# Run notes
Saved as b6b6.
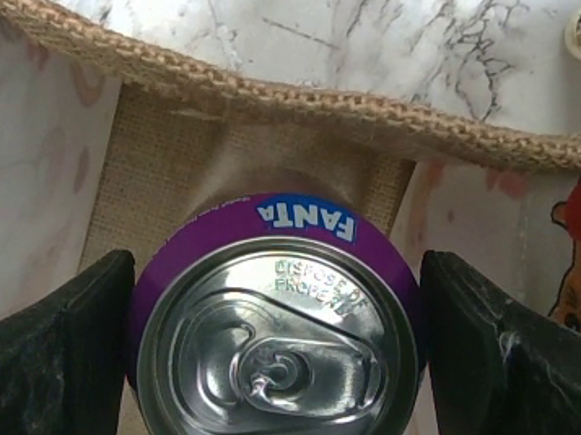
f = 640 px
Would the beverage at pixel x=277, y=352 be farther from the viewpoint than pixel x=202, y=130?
No.
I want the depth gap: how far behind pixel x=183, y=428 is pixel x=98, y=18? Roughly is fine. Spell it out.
One hundred twenty-seven millimetres.
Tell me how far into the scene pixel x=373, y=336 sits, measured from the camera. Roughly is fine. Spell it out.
One hundred twenty-two millimetres.
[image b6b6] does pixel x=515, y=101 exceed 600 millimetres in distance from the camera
No.
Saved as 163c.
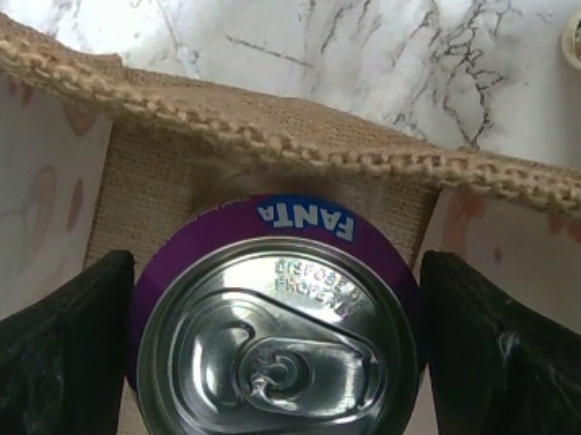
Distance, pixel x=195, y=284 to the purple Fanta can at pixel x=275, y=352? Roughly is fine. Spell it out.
Eighteen millimetres.
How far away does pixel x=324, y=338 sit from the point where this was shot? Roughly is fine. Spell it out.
One hundred thirteen millimetres.
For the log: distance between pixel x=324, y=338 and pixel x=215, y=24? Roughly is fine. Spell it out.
One hundred forty-eight millimetres.
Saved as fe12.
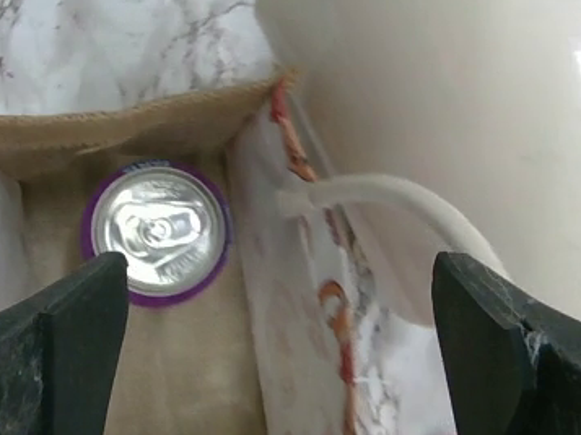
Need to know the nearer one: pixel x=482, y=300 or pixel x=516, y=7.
Pixel x=482, y=300.
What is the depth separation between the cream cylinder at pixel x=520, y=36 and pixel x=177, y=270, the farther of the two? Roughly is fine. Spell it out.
Eighty millimetres.
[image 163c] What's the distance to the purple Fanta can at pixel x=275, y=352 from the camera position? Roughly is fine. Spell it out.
One hundred twelve millimetres.
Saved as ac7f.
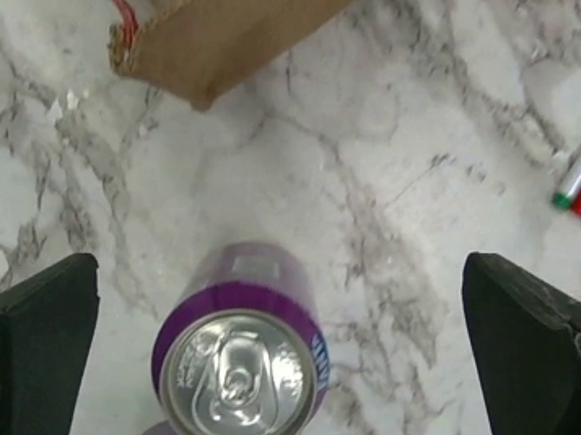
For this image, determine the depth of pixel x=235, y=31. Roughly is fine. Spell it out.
Two hundred thirty-one millimetres.
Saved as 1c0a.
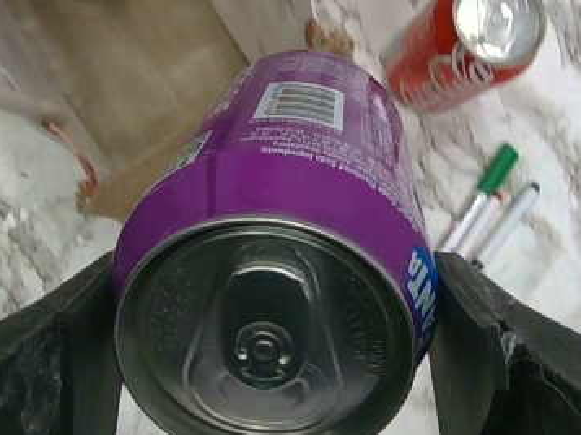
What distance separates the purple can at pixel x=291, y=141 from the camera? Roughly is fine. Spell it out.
One hundred nineteen millimetres.
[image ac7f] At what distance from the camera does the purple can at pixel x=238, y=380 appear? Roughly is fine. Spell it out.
Two hundred twenty-two millimetres.
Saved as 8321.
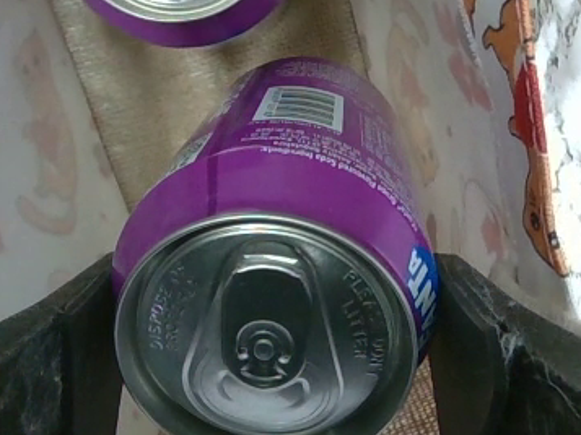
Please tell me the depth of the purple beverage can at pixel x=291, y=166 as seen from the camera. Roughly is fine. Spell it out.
One hundred twelve millimetres.
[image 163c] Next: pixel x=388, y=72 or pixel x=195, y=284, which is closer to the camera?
Pixel x=195, y=284.
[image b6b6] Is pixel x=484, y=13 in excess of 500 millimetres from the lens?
No.
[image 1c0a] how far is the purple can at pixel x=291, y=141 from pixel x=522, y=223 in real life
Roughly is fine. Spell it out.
Three hundred seventy-two millimetres.
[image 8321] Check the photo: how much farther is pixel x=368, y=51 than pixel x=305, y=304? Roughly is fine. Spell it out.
One hundred forty-seven millimetres.
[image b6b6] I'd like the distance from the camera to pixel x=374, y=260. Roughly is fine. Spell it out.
One hundred twenty-three millimetres.
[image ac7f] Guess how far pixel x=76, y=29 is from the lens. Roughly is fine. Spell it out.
Three hundred seventeen millimetres.
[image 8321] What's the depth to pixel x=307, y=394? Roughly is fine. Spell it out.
One hundred sixteen millimetres.
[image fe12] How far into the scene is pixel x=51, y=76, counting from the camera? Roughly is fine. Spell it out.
Three hundred seventy-five millimetres.
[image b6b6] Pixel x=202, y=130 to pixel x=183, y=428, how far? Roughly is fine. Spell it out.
One hundred forty-seven millimetres.
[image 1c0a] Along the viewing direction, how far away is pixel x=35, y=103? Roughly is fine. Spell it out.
Two hundred fifty-five millimetres.
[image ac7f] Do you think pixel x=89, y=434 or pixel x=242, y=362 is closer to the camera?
Pixel x=242, y=362.
